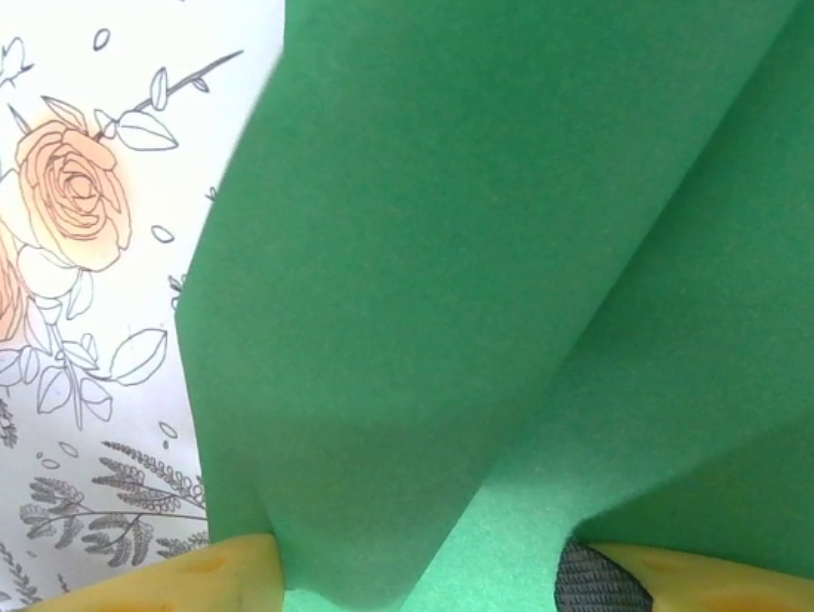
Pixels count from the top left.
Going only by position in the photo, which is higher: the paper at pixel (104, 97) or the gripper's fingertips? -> The paper at pixel (104, 97)
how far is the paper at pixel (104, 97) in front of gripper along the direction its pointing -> Roughly 2.9 cm
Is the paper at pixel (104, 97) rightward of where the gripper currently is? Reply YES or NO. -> NO
